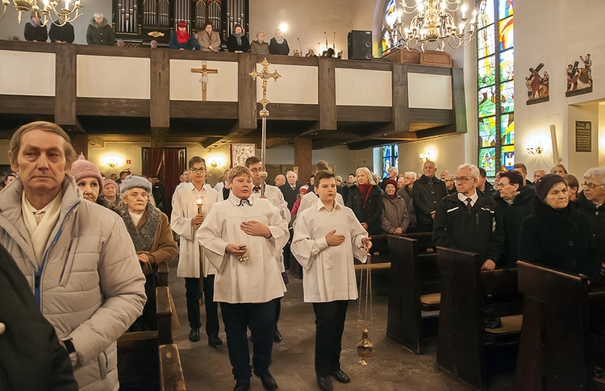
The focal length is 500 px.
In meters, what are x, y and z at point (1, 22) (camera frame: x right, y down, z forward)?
(-9.52, -5.48, 15.73)

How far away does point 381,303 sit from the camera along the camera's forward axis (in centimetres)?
682

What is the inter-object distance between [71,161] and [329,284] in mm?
2443

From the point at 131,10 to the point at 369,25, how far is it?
811 cm

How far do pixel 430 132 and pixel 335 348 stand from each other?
11028 millimetres

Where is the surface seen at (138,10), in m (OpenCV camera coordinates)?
(-5.42, -6.12, 16.42)

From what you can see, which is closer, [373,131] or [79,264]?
[79,264]

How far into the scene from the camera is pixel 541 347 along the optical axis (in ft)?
11.0

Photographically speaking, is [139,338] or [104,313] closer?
[104,313]

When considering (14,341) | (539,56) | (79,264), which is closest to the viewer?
(14,341)

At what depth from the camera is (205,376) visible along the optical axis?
4.28m

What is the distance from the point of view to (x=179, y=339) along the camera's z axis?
17.3 ft

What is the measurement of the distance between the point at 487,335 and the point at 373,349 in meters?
1.33

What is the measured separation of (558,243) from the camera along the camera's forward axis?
147 inches

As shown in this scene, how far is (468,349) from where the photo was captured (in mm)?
4035

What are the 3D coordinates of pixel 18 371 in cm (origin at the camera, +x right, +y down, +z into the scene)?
(-71, 44, 125)

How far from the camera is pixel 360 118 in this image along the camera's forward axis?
12.1 meters

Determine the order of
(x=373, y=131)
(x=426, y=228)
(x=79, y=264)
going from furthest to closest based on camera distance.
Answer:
(x=373, y=131), (x=426, y=228), (x=79, y=264)

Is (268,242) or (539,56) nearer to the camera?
(268,242)

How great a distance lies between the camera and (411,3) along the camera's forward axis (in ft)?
51.3

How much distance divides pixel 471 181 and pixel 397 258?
1.18m

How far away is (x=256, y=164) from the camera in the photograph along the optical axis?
5559 millimetres

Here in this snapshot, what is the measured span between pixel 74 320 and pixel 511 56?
12.7 metres
